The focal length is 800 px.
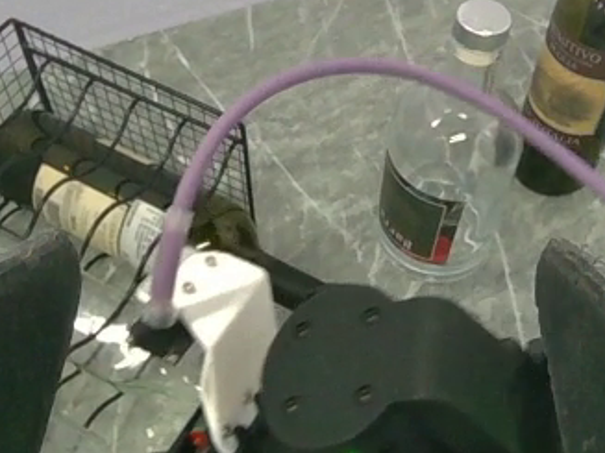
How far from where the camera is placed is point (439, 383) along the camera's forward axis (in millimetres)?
242

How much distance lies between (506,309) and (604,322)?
1.687 ft

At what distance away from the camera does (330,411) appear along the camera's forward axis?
0.254 meters

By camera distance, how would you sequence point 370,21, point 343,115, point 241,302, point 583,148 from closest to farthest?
1. point 241,302
2. point 583,148
3. point 343,115
4. point 370,21

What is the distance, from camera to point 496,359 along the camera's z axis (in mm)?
264

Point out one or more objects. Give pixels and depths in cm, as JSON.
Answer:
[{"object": "dark labelled wine bottle", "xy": [84, 202], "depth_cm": 57.2}]

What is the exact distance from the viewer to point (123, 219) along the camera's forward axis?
562 mm

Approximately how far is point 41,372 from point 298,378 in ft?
0.470

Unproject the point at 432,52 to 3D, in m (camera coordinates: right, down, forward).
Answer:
(0.128, -0.171, 0.769)

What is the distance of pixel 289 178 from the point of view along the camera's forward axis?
0.680m

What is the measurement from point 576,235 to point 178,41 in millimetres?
412

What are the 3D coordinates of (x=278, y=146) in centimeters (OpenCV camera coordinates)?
(-2.0, -7.1, 69.9)

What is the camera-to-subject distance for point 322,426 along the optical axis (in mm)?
253

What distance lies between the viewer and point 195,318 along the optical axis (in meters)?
0.321

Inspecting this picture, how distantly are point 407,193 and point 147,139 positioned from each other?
0.842 ft

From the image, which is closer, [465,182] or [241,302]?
[241,302]

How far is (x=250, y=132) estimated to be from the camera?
0.708m

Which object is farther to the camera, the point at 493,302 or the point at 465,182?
the point at 493,302
